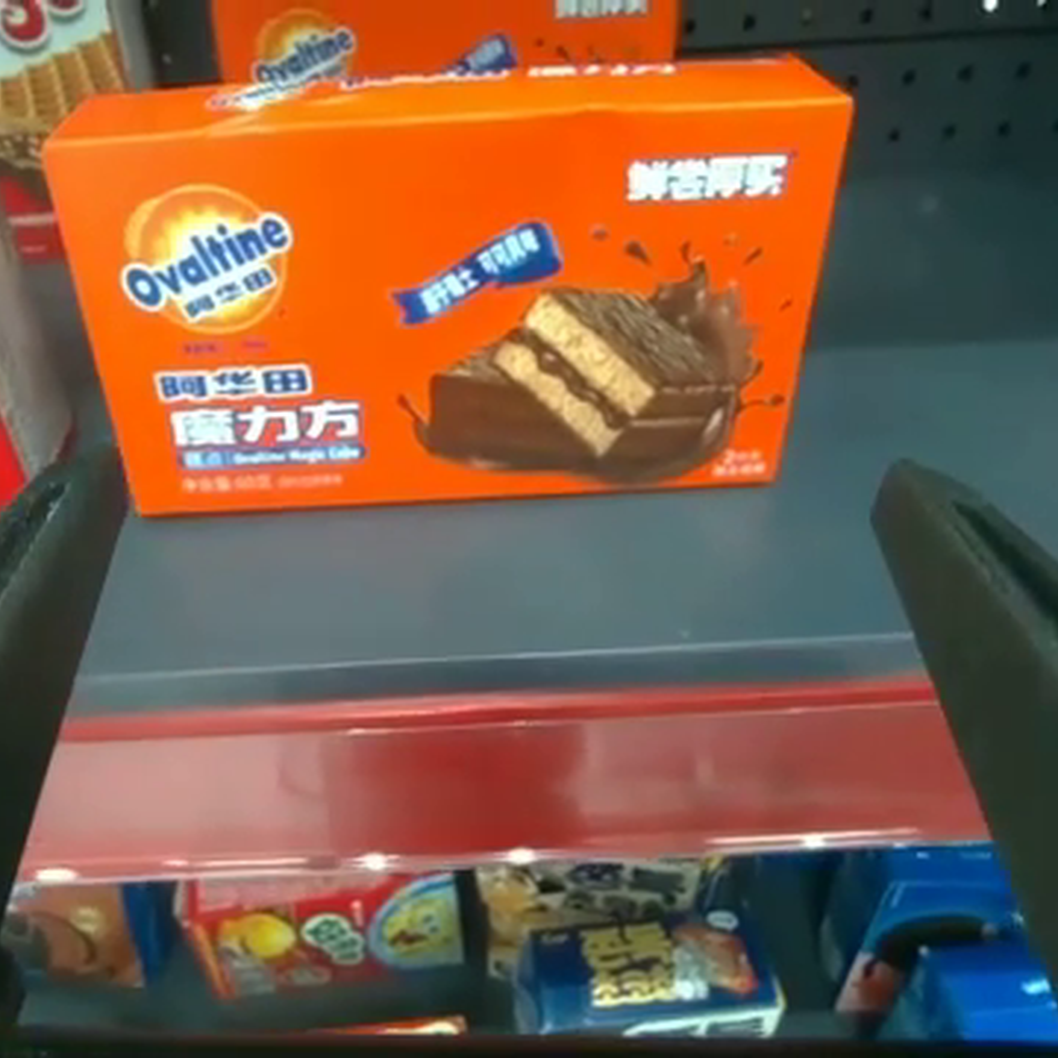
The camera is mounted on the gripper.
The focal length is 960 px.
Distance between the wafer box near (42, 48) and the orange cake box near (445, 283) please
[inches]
8.7
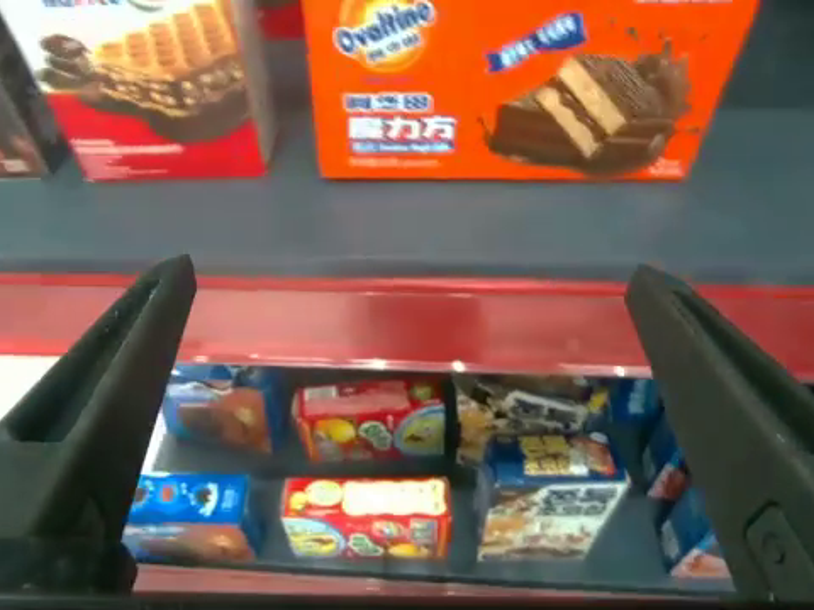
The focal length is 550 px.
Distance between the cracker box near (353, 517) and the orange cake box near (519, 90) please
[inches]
15.4
